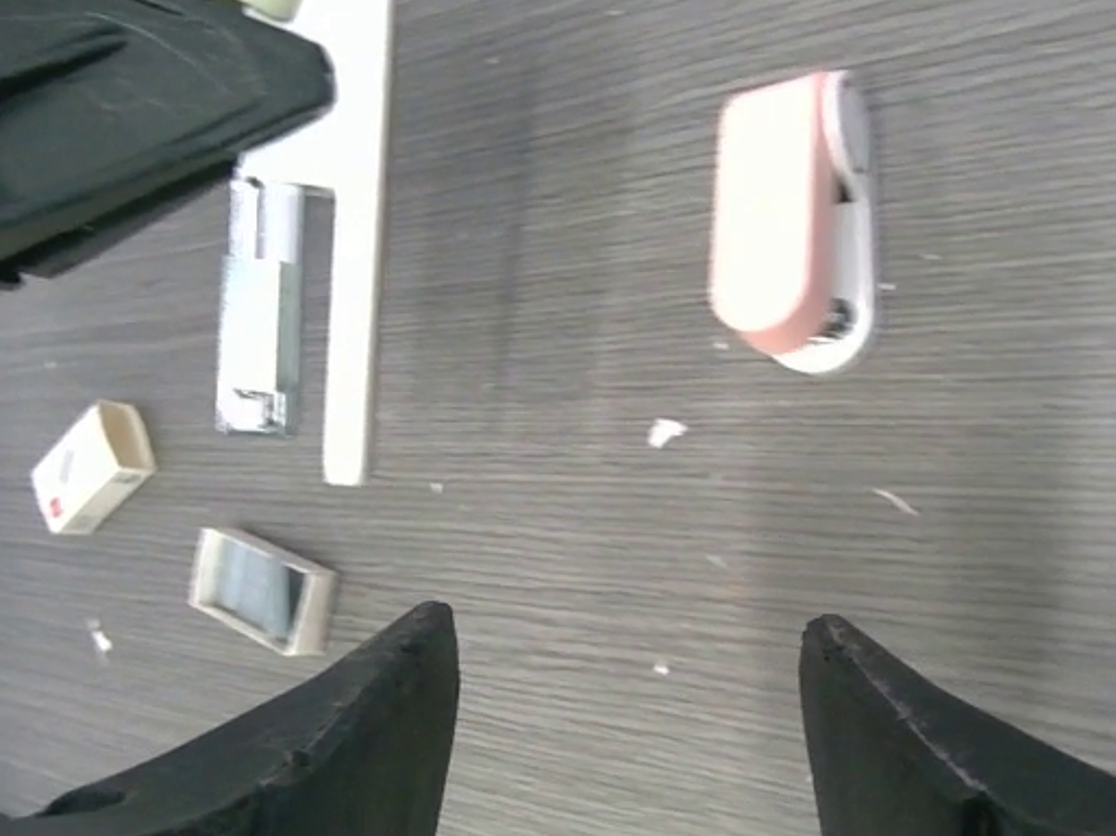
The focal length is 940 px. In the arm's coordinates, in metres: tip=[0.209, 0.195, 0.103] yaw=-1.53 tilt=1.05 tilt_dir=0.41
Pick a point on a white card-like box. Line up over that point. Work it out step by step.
White card-like box: pixel (96, 464)
Spot straight below the gripper: (833, 616)
Gap right in the picture ≈ -0.291 m
Gap up in the picture ≈ 0.053 m
Picture right, in the arm's axes = (cos(yaw), sin(yaw)) = (cos(-1.53), sin(-1.53)) = (0.041, -0.999)
Picture up, in the arm's axes = (-sin(yaw), cos(yaw)) = (0.999, 0.041)
Move = gap right · picture right + gap up · picture up = -0.291 · (0.041, -0.999) + 0.053 · (0.999, 0.041) = (0.041, 0.293) m
Goal = tip + move = (0.209, 0.195) + (0.041, 0.293) = (0.250, 0.488) m
Distance to move = √(0.041² + 0.293²) = 0.296 m
Lined up already (within 0.02 m)? 0.296 ≥ 0.02, so no
